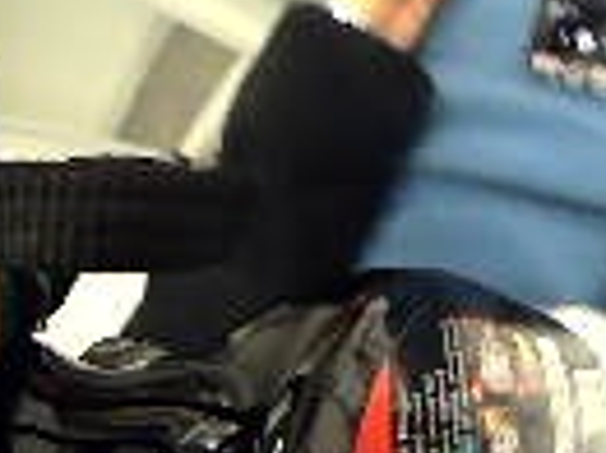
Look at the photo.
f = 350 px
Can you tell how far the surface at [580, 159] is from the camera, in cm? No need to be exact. ~15 cm
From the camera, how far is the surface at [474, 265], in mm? ~188 mm
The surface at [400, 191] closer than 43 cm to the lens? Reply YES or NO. YES
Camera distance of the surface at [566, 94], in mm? ~159 mm
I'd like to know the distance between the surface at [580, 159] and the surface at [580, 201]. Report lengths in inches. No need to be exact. ~1 in
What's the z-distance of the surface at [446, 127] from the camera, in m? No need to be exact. ~0.21 m
